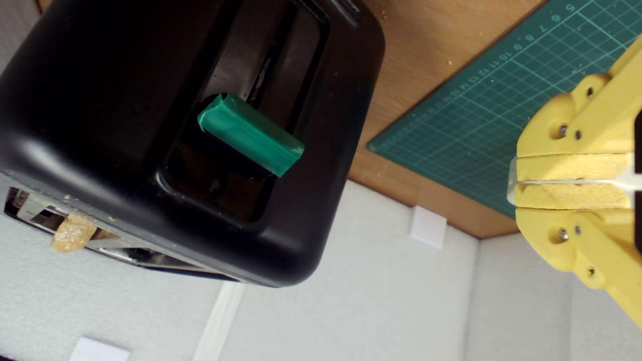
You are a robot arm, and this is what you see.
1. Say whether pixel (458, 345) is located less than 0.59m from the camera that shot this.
no
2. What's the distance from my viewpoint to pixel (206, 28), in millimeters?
244
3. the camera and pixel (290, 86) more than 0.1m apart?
yes
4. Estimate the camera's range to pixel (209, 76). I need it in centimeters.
24.0
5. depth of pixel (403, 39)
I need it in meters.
0.420
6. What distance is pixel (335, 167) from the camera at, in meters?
0.305
